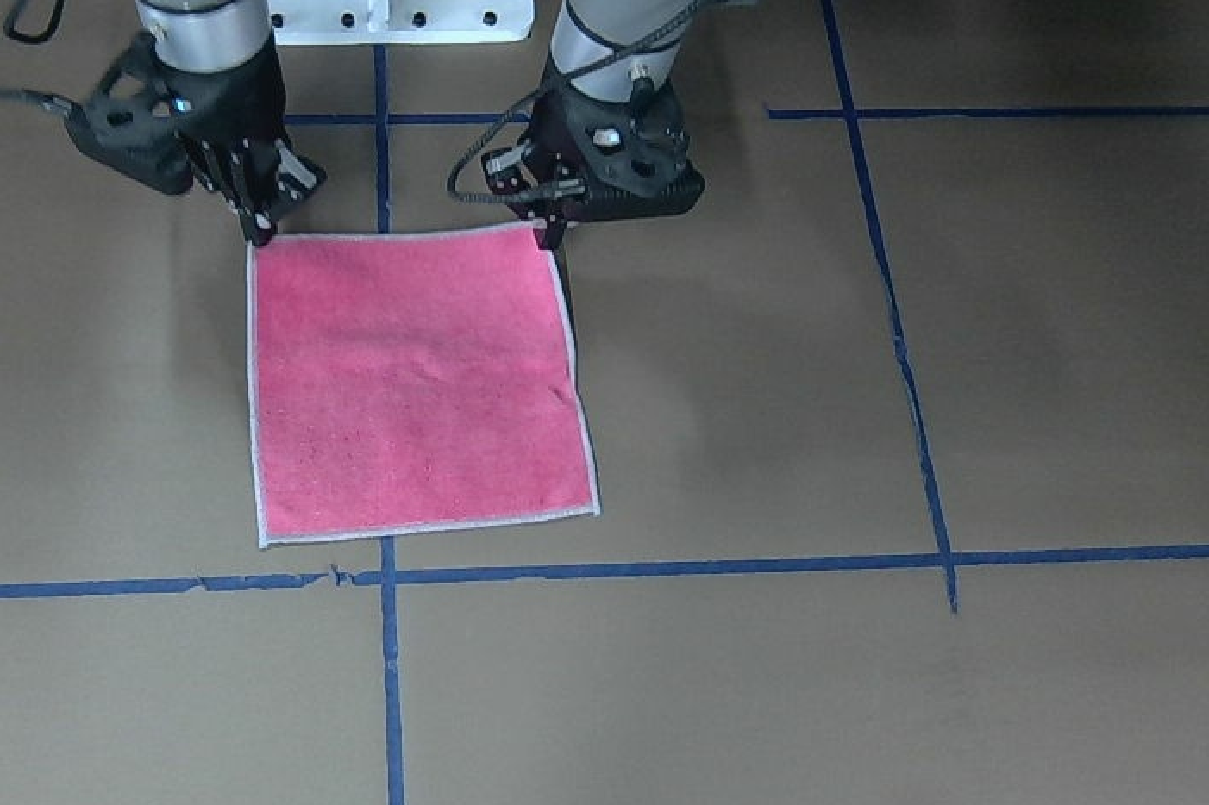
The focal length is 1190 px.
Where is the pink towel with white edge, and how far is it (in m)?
(414, 381), 0.893 m
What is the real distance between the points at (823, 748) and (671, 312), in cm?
34.2
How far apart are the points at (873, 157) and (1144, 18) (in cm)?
31.1
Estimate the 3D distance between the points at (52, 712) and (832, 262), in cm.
67.5
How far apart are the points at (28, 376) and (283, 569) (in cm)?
24.5
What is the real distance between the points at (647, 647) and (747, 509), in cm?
13.2
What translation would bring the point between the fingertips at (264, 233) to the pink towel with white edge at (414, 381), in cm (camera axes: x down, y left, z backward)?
10.7, -10.8, -2.5
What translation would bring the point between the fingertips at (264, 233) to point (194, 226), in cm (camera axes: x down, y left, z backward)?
-1.8, 6.8, -7.2
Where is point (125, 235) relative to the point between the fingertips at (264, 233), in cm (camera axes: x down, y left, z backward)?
-1.0, 12.1, -6.7
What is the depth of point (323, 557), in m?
0.837
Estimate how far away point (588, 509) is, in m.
0.856
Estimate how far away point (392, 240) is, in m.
0.947
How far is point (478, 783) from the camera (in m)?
0.779
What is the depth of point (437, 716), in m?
0.792
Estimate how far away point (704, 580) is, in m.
0.842
